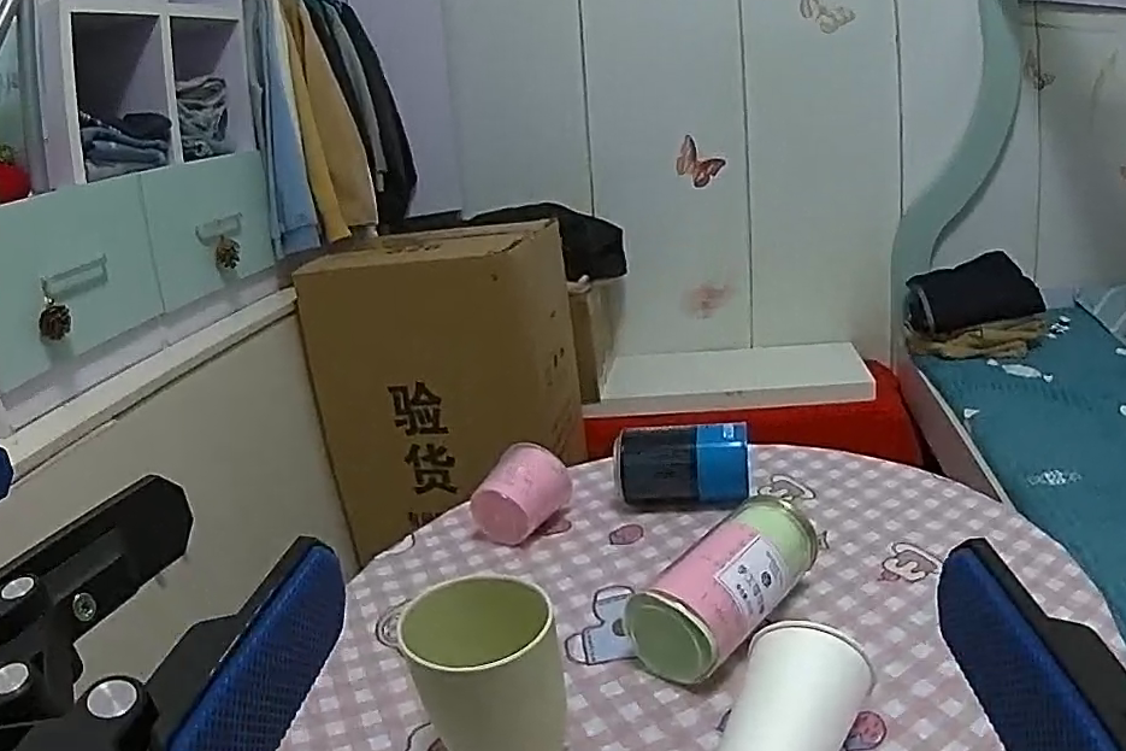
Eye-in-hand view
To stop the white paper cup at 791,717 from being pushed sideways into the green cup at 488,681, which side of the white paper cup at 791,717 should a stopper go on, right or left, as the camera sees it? left
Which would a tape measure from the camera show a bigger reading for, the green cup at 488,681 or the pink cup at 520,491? the pink cup
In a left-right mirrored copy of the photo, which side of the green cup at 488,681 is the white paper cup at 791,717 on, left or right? left
